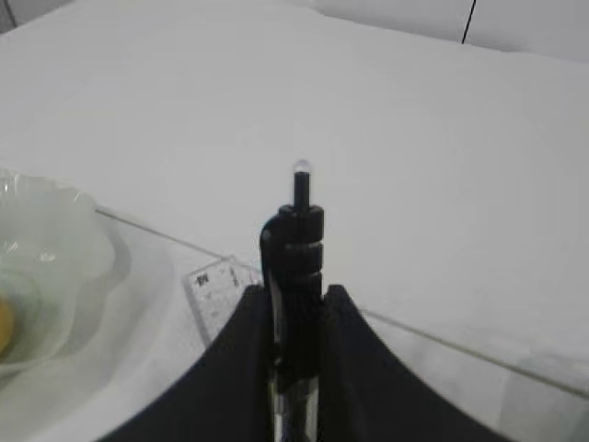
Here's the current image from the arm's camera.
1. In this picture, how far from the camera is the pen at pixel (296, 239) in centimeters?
10.9 cm.
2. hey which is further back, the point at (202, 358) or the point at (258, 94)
The point at (258, 94).
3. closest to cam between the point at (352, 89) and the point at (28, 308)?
The point at (28, 308).
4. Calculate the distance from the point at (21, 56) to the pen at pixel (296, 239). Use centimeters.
76.2 cm.
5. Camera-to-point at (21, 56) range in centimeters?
69.8 cm.
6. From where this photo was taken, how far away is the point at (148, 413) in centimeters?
6.6 cm.
